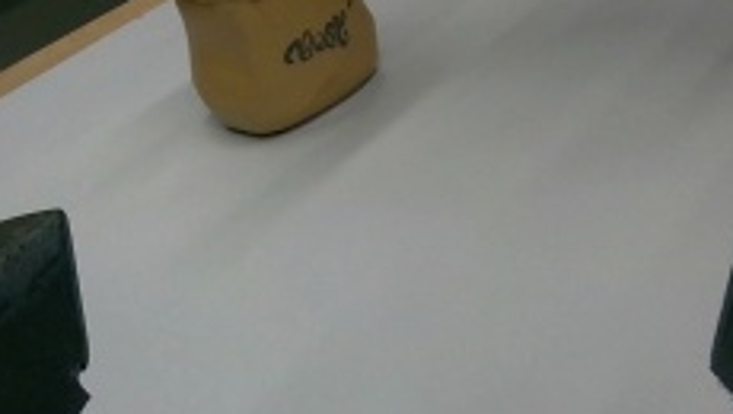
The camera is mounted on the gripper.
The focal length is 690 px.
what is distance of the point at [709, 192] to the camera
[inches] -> I'd say 9 in.
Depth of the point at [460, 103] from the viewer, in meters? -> Roughly 0.29 m from the viewpoint.
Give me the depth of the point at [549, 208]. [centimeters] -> The point at [549, 208] sits about 23 cm away.
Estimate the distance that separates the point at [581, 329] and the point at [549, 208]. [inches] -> approx 2 in
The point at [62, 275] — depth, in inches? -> Approximately 3 in.
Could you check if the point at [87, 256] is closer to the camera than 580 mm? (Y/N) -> Y
